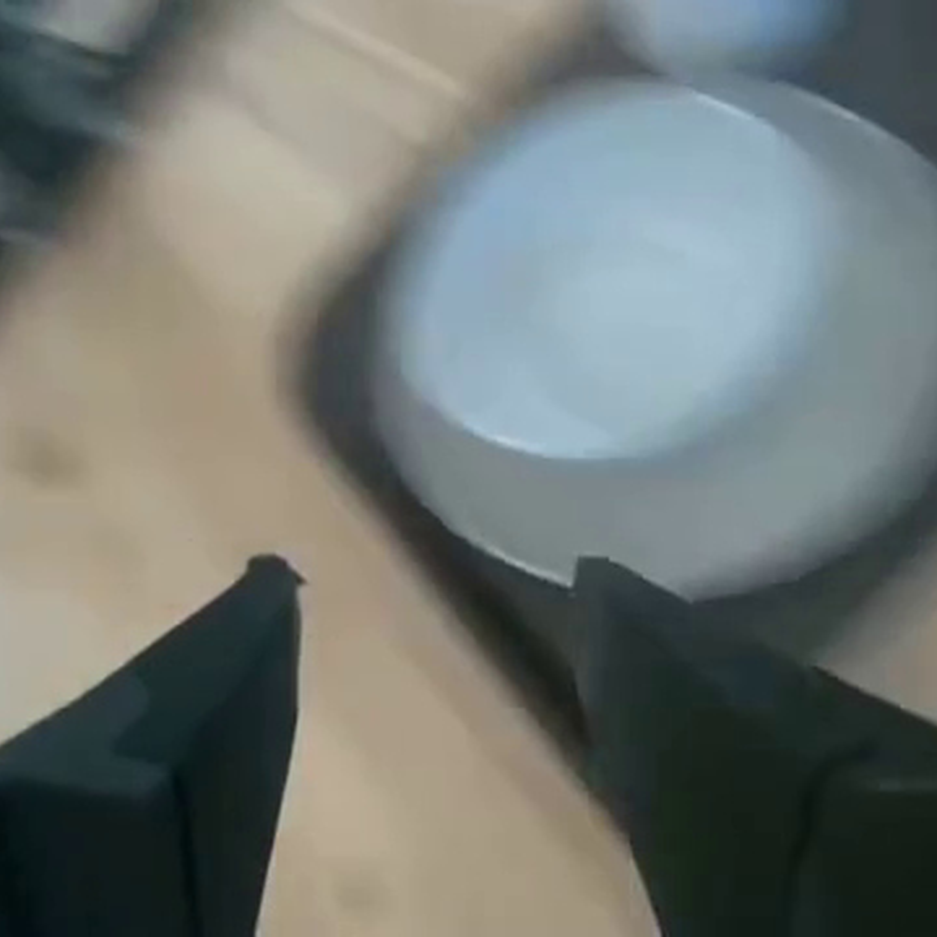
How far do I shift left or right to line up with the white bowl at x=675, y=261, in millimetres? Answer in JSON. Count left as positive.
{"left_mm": -122}
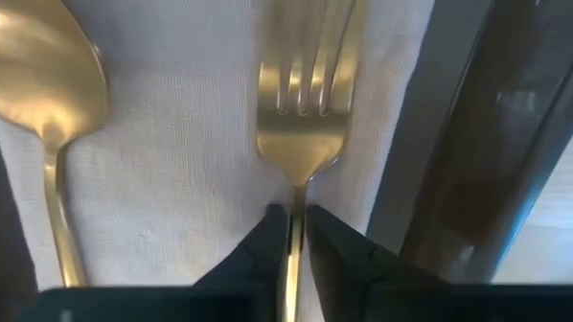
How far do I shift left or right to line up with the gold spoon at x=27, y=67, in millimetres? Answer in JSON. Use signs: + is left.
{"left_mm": 72}
